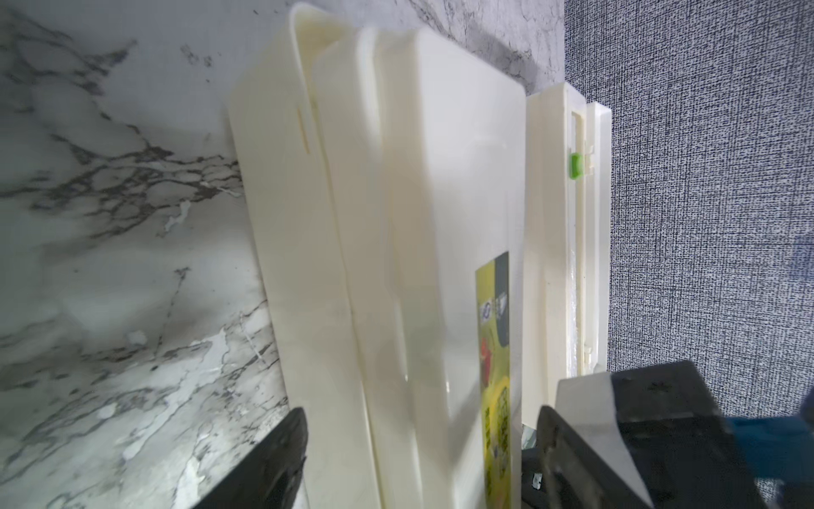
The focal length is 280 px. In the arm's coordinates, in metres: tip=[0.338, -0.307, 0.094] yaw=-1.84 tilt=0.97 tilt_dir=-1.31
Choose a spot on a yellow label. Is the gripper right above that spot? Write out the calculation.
Yellow label: at (493, 274)
Where the gripper would land: (415, 420)
Gap right in the image ≈ 0.027 m
Gap up in the image ≈ 0.045 m
Image right, in the arm's axes = (cos(yaw), sin(yaw)) = (cos(-1.84), sin(-1.84)) = (-0.266, -0.964)
Image up, in the arm's axes = (-sin(yaw), cos(yaw)) = (0.964, -0.266)
Move = gap right × image right + gap up × image up = 0.027 × (-0.266, -0.964) + 0.045 × (0.964, -0.266) = (0.036, -0.038) m
Target = tip + move = (0.338, -0.307) + (0.036, -0.038) = (0.374, -0.345) m
Distance to move = √(0.036² + (-0.038)²) = 0.052 m
Lined up (within 0.02 m)? 0.052 ≥ 0.02, so no
